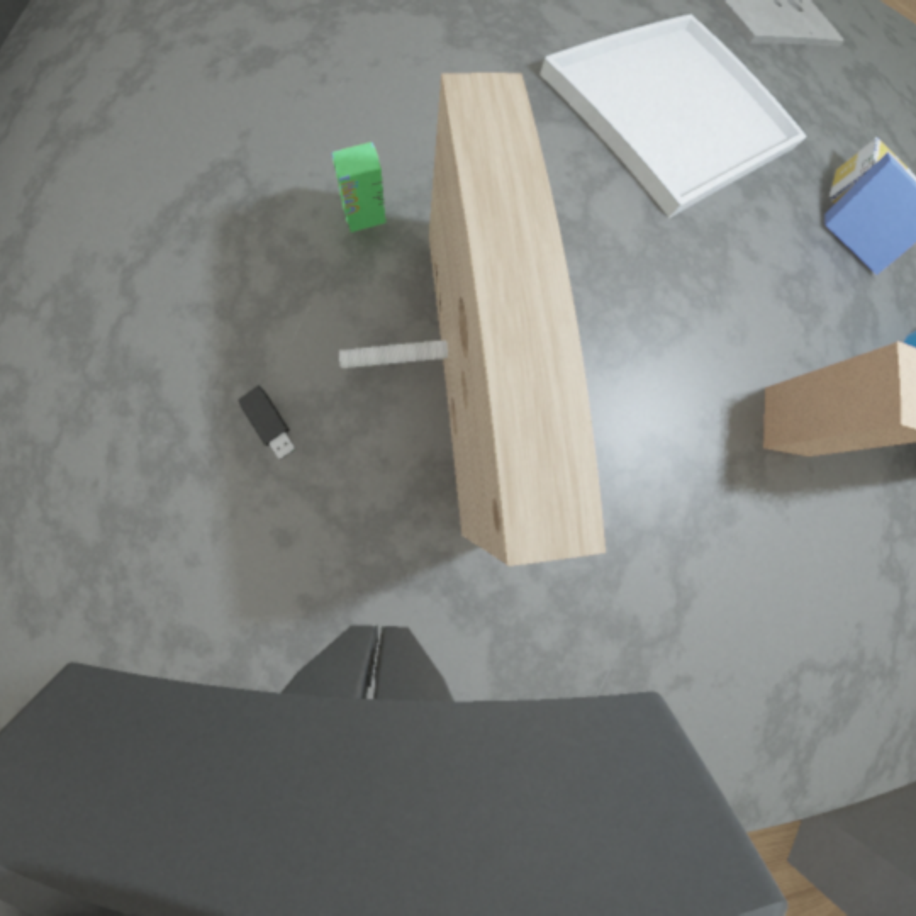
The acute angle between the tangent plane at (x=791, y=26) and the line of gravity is 90 deg.
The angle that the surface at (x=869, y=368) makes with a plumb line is 0 deg.
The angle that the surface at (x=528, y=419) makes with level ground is 0 deg.
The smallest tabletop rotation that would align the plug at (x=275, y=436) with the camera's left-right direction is 55 deg.
